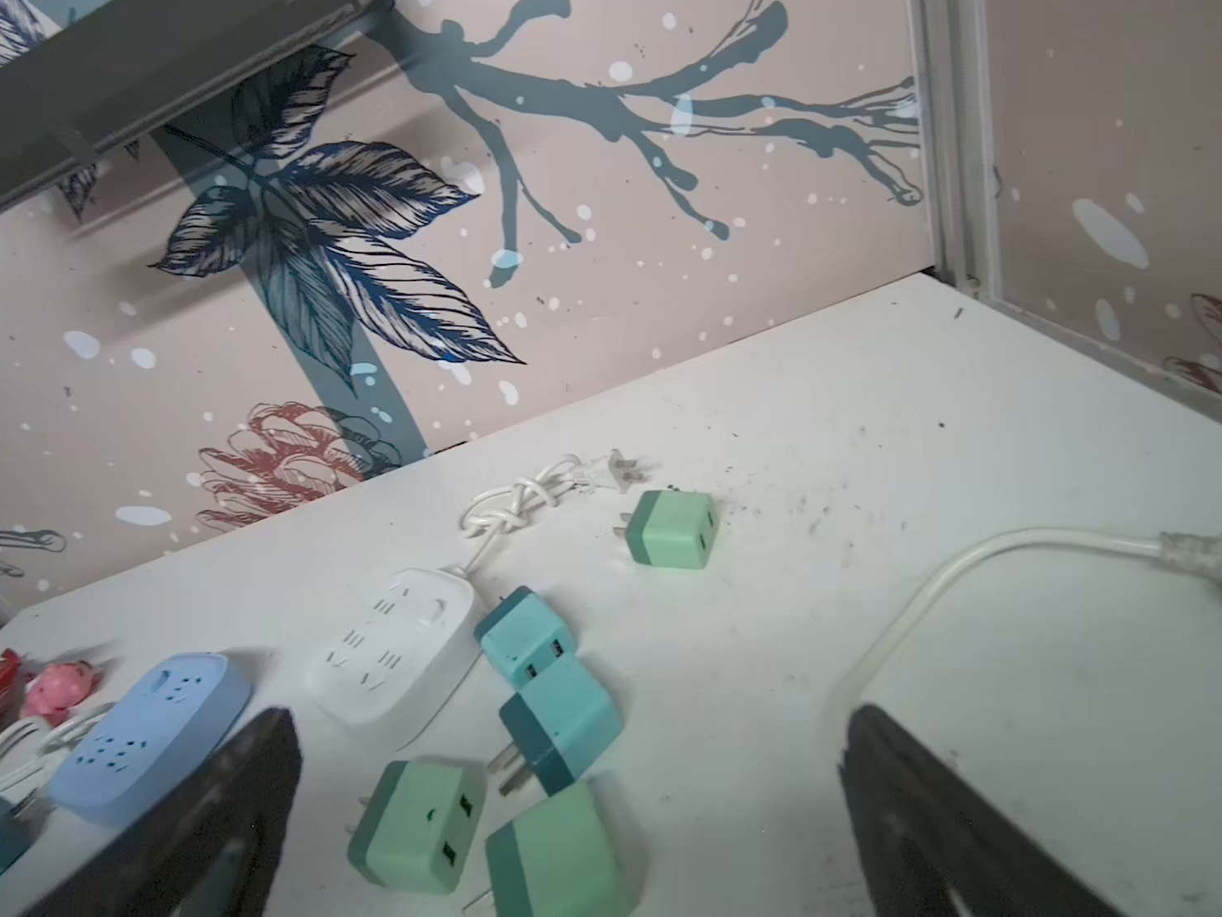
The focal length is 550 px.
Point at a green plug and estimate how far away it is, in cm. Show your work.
Position in the image: (668, 532)
Edge pixels: (627, 525), (716, 533)
Size in the image = √((716 − 627)² + (533 − 525)²) = 89 px
Actual size ≈ 5.3 cm
Depth = focal length × actual size / size in the image = 550 × 5.3 / 89 = 32.8 cm
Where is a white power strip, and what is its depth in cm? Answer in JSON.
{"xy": [385, 676], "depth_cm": 31.0}
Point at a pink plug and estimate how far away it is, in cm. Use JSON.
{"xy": [67, 682], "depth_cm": 45.8}
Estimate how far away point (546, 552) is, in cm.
39.4
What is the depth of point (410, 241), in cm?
54.7
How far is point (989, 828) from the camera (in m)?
0.07
